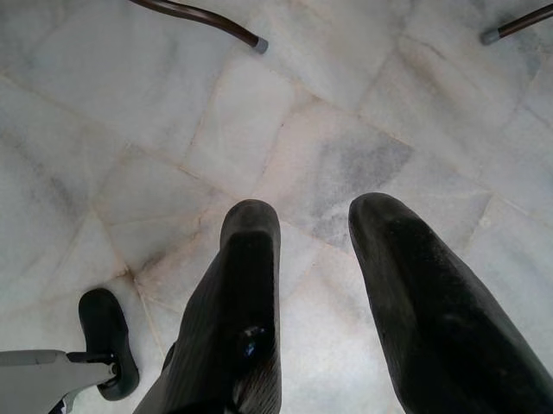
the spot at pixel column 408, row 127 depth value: 69.0 cm.
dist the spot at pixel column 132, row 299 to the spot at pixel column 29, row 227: 23.6 cm.
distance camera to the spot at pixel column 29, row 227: 64.0 cm.
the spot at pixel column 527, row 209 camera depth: 69.2 cm.
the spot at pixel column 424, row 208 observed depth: 67.9 cm.
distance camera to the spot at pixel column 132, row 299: 63.6 cm.
